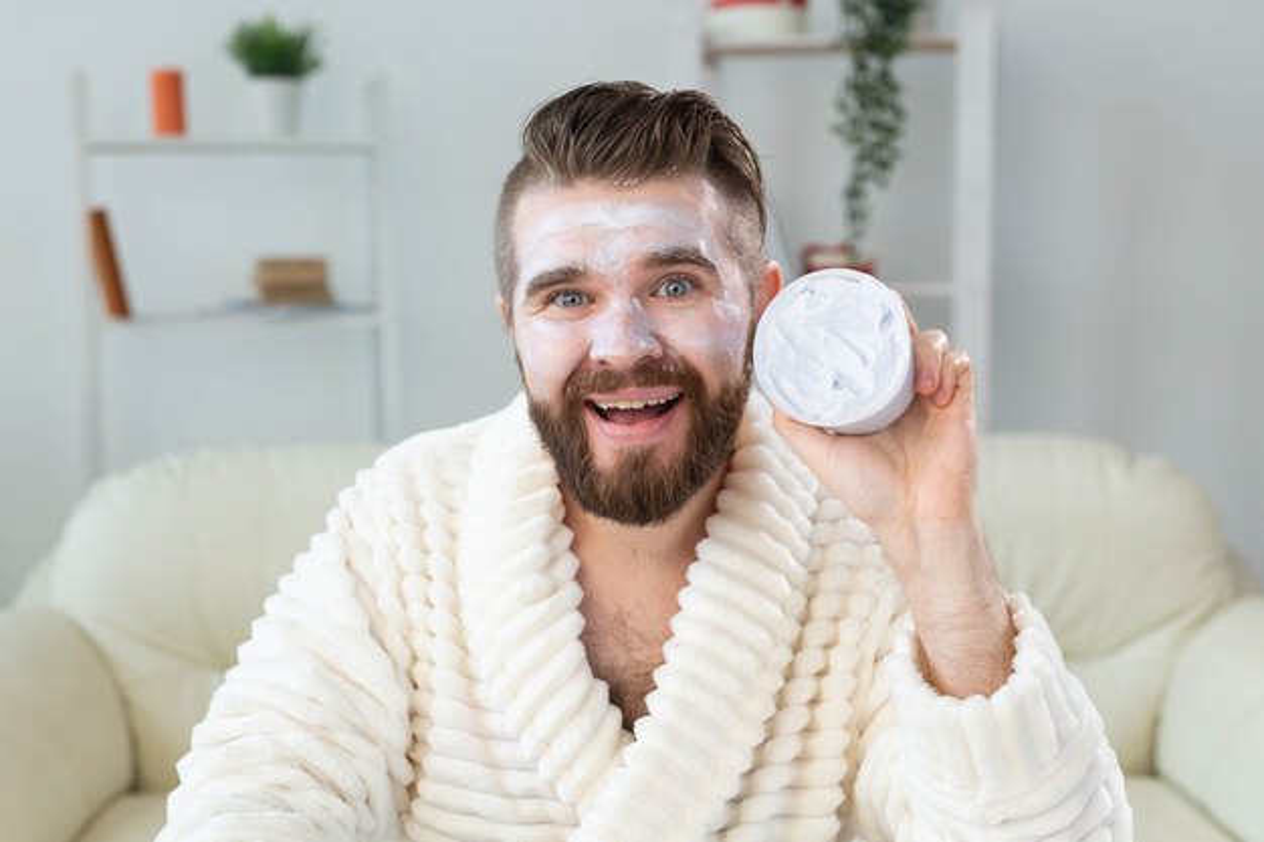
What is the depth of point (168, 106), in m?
3.361
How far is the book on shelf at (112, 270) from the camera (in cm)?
338.5
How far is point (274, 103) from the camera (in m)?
3.404
